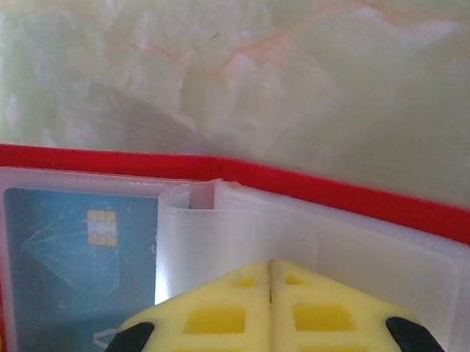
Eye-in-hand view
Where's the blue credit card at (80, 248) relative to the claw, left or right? left
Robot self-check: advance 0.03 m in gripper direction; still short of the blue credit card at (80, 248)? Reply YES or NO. NO.
